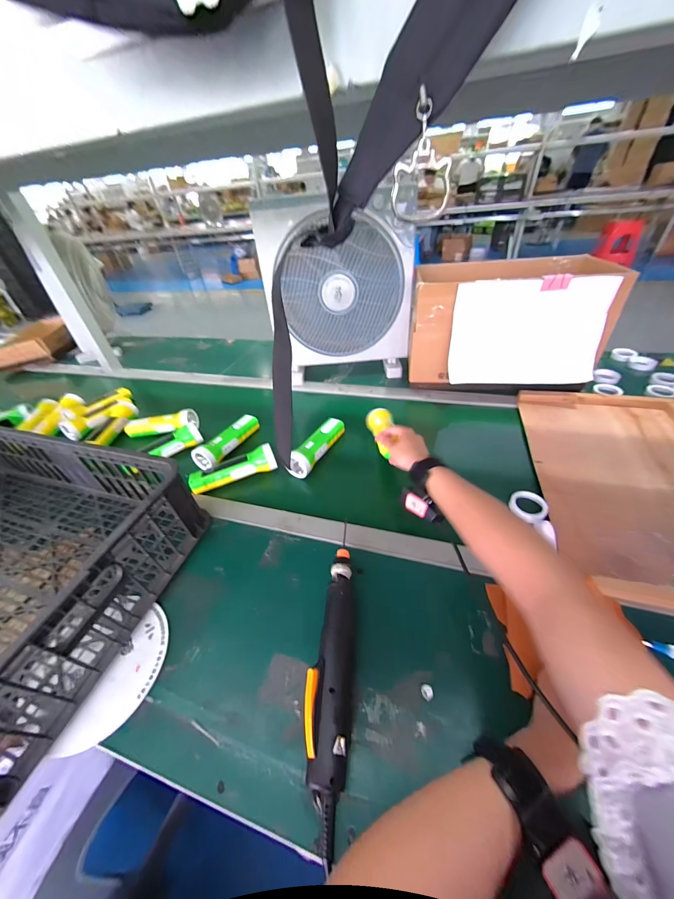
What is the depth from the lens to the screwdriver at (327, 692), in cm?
37.7
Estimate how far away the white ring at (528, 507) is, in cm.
51.8
